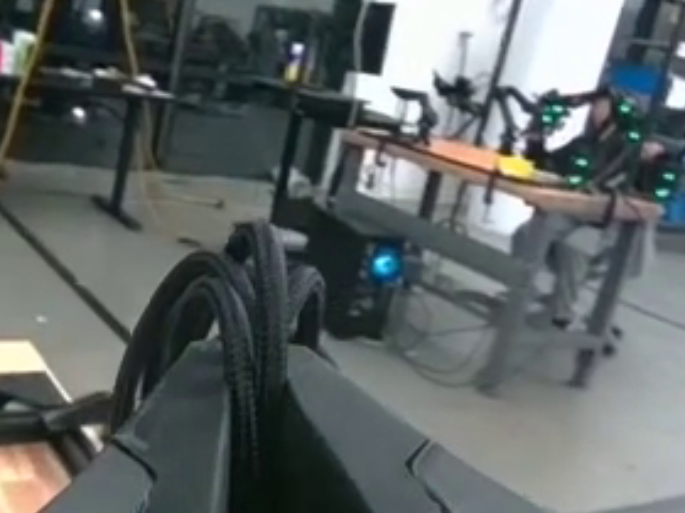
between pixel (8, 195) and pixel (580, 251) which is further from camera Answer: pixel (8, 195)
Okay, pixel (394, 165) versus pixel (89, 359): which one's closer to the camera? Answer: pixel (89, 359)
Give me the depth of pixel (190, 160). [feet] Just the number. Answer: 17.4
